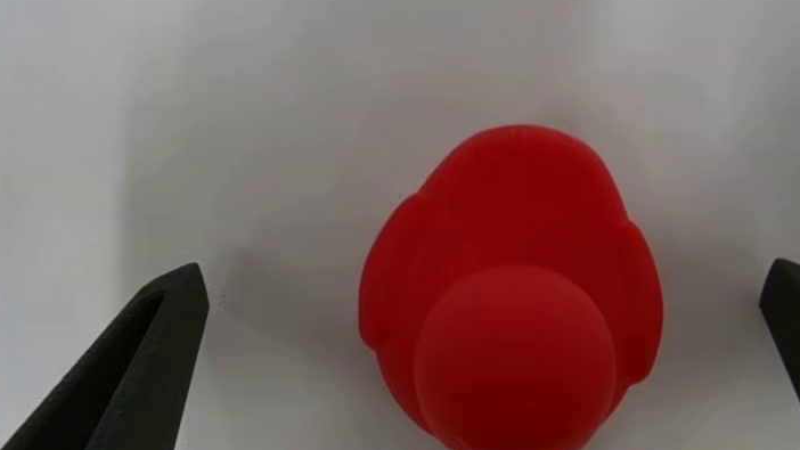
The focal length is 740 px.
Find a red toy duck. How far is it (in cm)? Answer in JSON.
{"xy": [509, 280], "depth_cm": 9.8}
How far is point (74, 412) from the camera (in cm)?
8.8
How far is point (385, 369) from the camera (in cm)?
11.5
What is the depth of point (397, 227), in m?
0.113
